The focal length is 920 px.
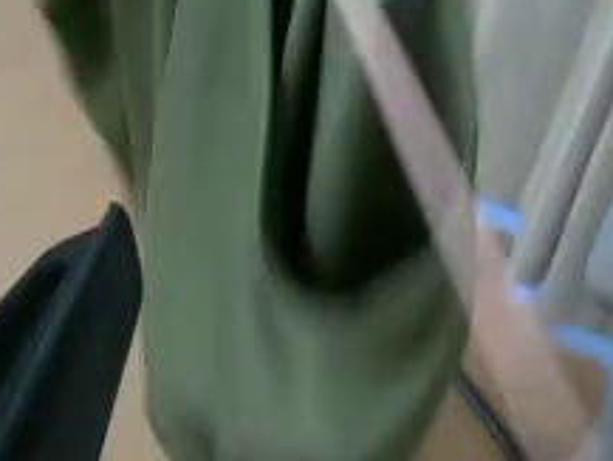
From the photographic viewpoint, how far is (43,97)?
1.514 m

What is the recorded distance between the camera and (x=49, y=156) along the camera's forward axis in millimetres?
1446

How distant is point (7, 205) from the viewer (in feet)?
4.593

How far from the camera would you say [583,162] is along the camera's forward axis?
1.038 m

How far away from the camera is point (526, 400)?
1154 mm

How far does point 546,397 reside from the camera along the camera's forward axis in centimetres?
115.7

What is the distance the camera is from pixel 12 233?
1.370 metres
